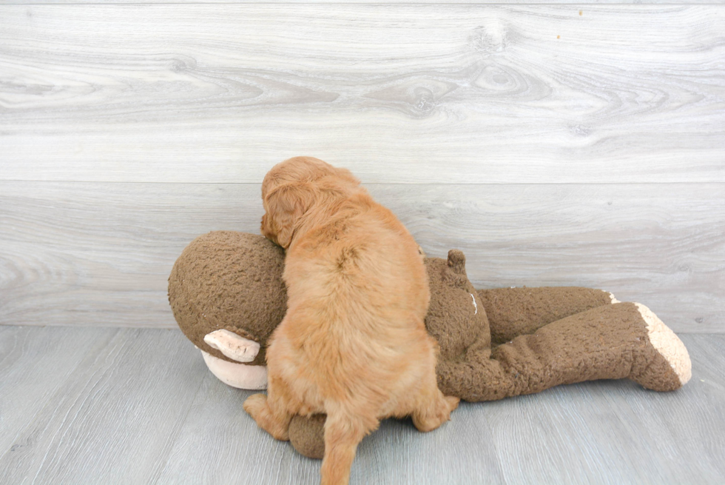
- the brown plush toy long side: 64.0 cm
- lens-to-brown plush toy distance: 80.0 cm
